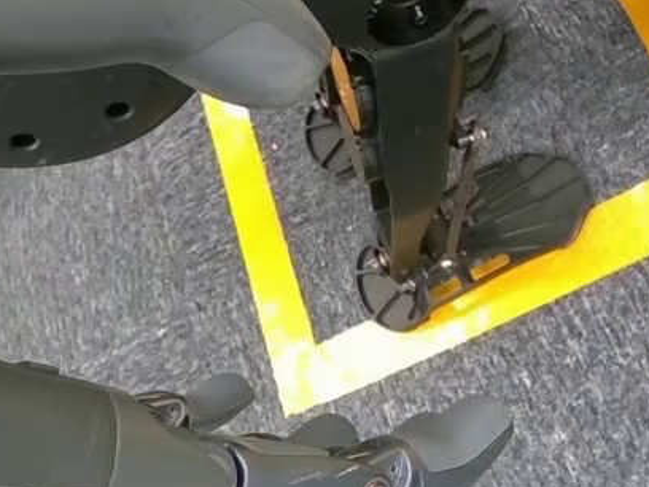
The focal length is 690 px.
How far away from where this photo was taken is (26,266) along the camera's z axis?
41.02 inches

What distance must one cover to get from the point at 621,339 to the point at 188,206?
53.7 cm

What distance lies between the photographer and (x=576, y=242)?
59.9cm

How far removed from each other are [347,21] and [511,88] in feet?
1.35

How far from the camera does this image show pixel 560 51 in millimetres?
644

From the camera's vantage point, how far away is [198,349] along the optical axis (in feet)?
2.68

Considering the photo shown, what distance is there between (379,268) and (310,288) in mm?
129

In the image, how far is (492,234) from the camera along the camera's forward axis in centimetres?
61.8

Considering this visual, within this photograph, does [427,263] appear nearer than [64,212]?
Yes

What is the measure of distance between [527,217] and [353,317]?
206 millimetres

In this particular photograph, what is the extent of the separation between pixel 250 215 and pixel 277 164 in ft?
0.22

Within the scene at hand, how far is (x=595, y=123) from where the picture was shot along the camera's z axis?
0.61m

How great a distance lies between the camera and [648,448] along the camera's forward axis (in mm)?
534

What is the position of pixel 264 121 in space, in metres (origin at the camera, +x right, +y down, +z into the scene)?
(-0.073, -0.148, 0.834)

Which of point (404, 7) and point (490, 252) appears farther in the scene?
point (490, 252)

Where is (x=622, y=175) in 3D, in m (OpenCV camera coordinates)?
(0.257, -0.058, 0.589)

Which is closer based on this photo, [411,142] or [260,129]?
[411,142]

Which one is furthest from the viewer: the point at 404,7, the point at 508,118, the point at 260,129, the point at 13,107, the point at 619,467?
the point at 260,129

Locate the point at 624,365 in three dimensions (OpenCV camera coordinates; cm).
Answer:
(24.5, 10.0, 55.7)

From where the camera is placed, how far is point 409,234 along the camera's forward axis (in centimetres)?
53.2

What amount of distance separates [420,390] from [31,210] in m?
0.71

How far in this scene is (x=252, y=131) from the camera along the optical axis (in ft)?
2.76

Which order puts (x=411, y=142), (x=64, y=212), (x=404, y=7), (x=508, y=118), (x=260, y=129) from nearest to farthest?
1. (x=404, y=7)
2. (x=411, y=142)
3. (x=508, y=118)
4. (x=260, y=129)
5. (x=64, y=212)
